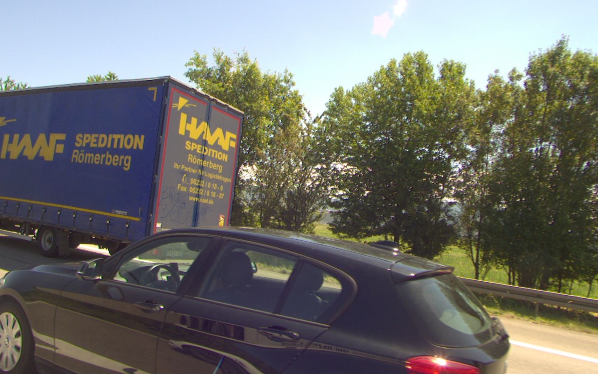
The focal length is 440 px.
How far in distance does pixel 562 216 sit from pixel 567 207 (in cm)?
28

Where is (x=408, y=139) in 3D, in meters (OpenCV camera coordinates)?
(4.40, -1.83, 18.13)

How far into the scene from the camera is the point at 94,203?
9331mm

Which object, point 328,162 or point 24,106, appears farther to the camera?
point 328,162

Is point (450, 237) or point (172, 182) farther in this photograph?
point (450, 237)

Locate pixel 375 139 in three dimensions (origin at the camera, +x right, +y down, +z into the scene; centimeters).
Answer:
(350, -207, 2055)

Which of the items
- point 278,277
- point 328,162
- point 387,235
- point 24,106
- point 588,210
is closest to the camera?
point 278,277

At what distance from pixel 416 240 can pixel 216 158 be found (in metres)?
10.6

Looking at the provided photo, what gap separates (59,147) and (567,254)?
1535 cm

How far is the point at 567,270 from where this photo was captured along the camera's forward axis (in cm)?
1626

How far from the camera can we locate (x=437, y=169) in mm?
17409

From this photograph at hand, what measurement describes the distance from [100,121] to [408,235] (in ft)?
39.4

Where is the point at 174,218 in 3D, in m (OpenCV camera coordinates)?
(-2.34, 0.56, 8.16)

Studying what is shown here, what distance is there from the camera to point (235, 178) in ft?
30.9

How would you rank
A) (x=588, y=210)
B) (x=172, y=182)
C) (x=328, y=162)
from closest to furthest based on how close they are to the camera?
(x=172, y=182)
(x=588, y=210)
(x=328, y=162)

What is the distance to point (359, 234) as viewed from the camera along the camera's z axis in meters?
18.3

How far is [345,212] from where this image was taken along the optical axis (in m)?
19.0

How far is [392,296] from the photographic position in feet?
10.0

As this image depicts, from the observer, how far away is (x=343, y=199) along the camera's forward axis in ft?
64.4

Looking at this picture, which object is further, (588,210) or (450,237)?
(450,237)

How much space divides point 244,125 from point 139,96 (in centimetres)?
223

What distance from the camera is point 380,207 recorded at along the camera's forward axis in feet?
57.2

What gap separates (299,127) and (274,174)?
243 centimetres
